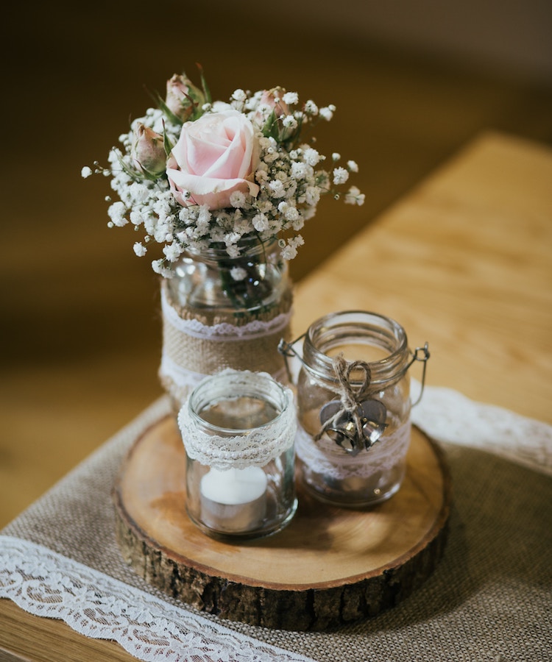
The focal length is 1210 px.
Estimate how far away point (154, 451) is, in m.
0.81
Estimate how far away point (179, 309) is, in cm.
75.2
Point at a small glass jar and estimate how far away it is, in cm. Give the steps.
Position in the image: (354, 407)
Edge pixels: (349, 506), (357, 310)
Size in the image = sqrt((357 - 349)**2 + (506 - 310)**2) = 196 px
Actual size ~ 12.0 cm
Distance from the camera = focal length * actual size / size in the image = 1210 * 12.0 / 196 = 74.1 cm
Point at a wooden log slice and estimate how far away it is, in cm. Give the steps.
Position in the image: (293, 557)
Edge pixels: (116, 531), (440, 554)
Size in the image = sqrt((440 - 116)**2 + (554 - 531)**2) = 325 px
Actual size ~ 19.6 cm
Distance from the camera = focal length * actual size / size in the image = 1210 * 19.6 / 325 = 73.0 cm
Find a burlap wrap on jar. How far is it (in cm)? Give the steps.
Position in the image: (222, 337)
Edge pixels: (162, 356), (290, 316)
Size in the image = sqrt((290 - 162)**2 + (356 - 316)**2) = 134 px
Actual size ~ 8.4 cm
Distance from the camera = focal length * actual size / size in the image = 1210 * 8.4 / 134 = 75.9 cm
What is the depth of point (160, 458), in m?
0.81
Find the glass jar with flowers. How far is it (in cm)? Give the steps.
Position in the image: (221, 221)
Edge pixels: (177, 409), (200, 68)
Size in the image = sqrt((200 - 177)**2 + (409 - 68)**2) = 342 px
Actual size ~ 20.0 cm
Distance from the camera = focal length * actual size / size in the image = 1210 * 20.0 / 342 = 70.8 cm
